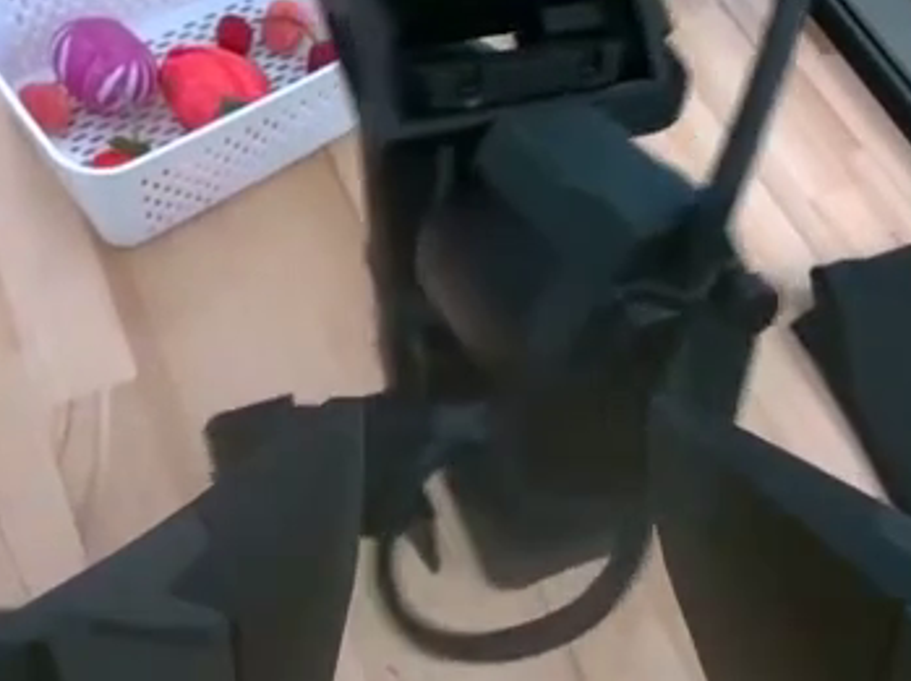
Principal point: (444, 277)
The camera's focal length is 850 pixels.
[request] Find the magenta ball in the camera frame (x right, y down, z forward) and report its coordinates in centimeters.
[reply] (-17.1, -11.2, 43.3)
